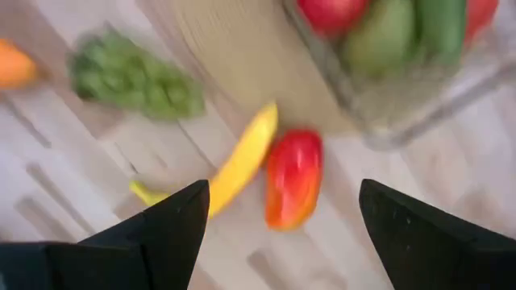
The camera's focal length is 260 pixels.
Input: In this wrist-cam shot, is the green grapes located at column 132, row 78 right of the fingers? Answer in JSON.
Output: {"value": false}
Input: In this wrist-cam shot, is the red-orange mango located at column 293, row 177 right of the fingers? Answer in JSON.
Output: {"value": true}
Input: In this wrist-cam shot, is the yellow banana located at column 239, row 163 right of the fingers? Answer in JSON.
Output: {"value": false}
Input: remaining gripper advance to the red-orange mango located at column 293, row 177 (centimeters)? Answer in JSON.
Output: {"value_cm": 15.3}
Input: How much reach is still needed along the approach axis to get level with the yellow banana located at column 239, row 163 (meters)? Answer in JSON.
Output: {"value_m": 0.171}
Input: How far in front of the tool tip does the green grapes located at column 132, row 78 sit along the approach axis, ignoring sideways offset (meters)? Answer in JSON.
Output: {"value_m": 0.181}
